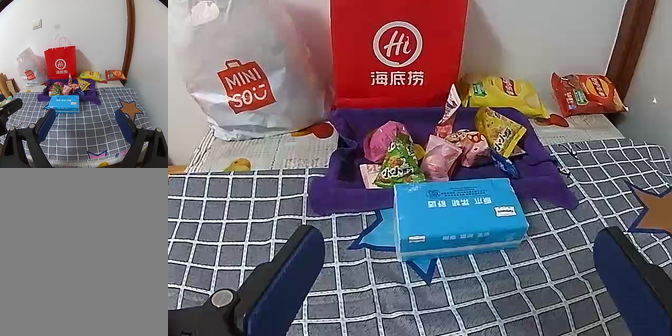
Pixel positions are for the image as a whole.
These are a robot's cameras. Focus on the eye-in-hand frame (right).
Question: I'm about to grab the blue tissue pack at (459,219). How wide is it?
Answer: about 9.3 cm

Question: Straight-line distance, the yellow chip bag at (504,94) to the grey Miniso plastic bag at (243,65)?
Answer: about 49.8 cm

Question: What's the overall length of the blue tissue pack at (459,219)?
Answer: about 15.5 cm

